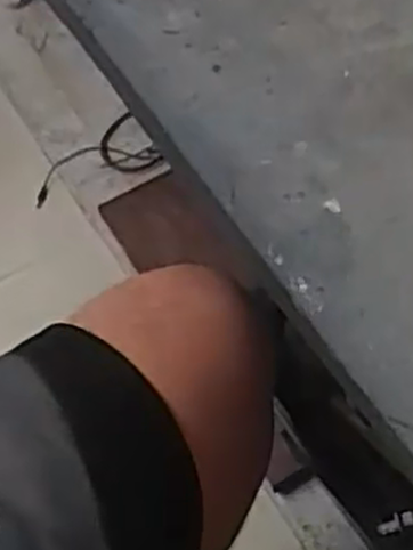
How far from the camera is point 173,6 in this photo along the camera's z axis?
1.317 feet

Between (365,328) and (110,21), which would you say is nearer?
(365,328)

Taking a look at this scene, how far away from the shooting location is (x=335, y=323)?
29.5cm

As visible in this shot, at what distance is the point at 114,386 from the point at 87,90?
107.6cm

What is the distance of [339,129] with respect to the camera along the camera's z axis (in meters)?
0.341

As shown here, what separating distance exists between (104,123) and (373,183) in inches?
45.57

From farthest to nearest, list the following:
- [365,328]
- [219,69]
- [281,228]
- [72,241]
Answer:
[72,241], [219,69], [281,228], [365,328]

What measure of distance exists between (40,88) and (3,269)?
1.373 ft

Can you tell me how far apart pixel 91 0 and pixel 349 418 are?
388 millimetres

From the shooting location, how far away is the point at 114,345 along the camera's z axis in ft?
1.721

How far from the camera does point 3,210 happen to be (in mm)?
1430

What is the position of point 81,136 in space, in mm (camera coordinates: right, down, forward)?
(-193, -213, 1444)

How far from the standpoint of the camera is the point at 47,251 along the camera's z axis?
132.6cm

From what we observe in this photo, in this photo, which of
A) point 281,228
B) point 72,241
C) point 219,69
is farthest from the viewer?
point 72,241

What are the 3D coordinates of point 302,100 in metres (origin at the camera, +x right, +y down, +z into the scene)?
(0.039, -0.068, 0.351)

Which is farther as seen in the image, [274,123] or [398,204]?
[274,123]

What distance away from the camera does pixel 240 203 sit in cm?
32.8

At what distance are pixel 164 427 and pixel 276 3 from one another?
0.836ft

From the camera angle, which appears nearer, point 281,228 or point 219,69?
point 281,228

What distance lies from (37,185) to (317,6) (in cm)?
110.5

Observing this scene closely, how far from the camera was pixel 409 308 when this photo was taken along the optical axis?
0.288 metres

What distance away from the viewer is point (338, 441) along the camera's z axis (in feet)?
2.238

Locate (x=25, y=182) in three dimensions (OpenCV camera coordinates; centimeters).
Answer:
(-28.2, -14.2, 144.7)
